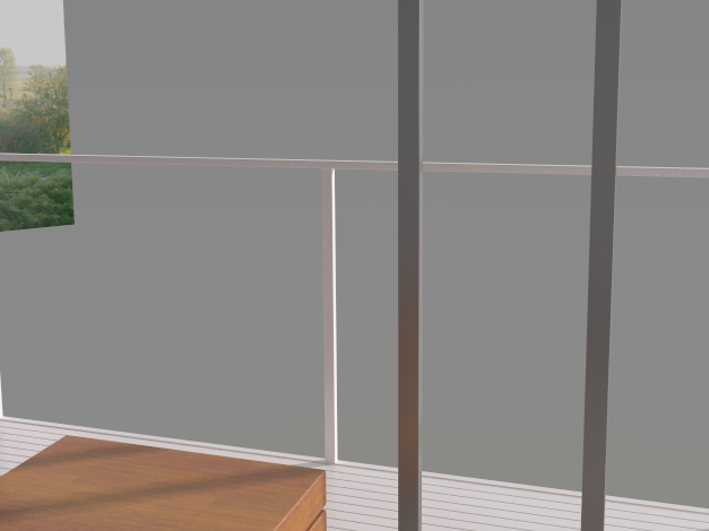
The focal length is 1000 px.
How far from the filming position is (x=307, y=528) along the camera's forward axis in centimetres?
200

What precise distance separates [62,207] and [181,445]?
796 inches

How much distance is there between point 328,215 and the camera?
3188 millimetres

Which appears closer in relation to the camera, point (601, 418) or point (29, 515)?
point (29, 515)

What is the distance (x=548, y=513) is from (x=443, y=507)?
305 millimetres

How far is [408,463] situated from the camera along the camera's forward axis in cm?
243

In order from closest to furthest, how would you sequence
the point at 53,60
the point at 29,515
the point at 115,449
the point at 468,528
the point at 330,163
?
the point at 29,515 → the point at 115,449 → the point at 468,528 → the point at 330,163 → the point at 53,60

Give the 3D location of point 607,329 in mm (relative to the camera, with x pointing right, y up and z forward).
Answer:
(558, -140, 2262)

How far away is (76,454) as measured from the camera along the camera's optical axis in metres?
2.16

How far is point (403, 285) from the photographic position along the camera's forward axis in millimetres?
2345

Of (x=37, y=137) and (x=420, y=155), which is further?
(x=37, y=137)

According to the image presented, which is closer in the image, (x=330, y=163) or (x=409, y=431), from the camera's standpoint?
(x=409, y=431)

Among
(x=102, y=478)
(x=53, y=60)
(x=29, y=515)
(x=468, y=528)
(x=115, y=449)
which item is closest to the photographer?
(x=29, y=515)

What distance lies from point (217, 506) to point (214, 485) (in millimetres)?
98

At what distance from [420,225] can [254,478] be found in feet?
2.24

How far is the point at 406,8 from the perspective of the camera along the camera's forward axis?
221 cm

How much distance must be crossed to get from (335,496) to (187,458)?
1.05 meters

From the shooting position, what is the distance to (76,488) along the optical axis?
1996 mm

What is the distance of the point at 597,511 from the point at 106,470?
3.64ft

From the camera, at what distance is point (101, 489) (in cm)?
199

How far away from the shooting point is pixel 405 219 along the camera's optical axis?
2311mm

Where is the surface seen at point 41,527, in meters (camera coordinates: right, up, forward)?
(-0.57, -0.48, 1.83)

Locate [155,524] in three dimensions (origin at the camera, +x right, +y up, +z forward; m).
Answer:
(-0.37, -0.48, 1.85)
